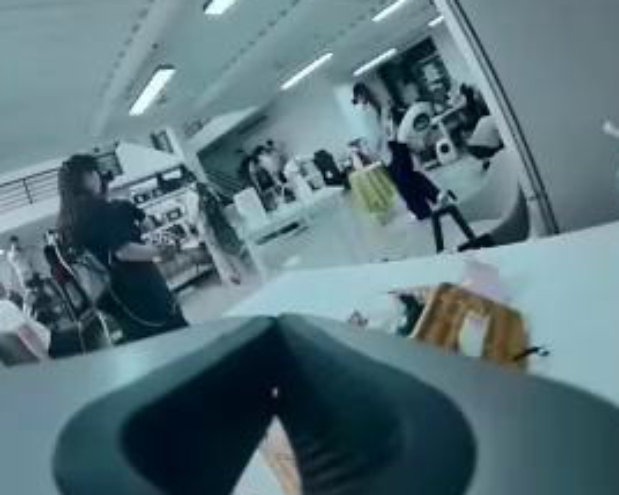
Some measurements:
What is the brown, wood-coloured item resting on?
the white table
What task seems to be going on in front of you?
It's not certain, but the gripper seems to be held over a white table with a brown item on it, perhaps to pick something up.
Estimate depth: the box at (472, 324).
about 0.48 meters
Report the depth value at the spot at pixel (467, 218).
about 1.52 meters
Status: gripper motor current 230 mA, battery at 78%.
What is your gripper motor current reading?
230 mA
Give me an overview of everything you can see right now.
The gripper's dark jaws are in the foreground, over a white table that holds a brown, wood-coloured item and some small things beside it. Behind it is a large, bright room with ceiling lights, where a person in dark clothes stands on the left and another in a light top stands further back. Shelves, tables and assorted belongings fill the rest of the room.
Is distance camera to the spot at pixel (488, 204) smaller than 0.6 meters? Write 1 for yes and 0 for no.
0
Tell me the distance from the viewpoint to the spot at pixel (169, 10).
about 2.35 meters
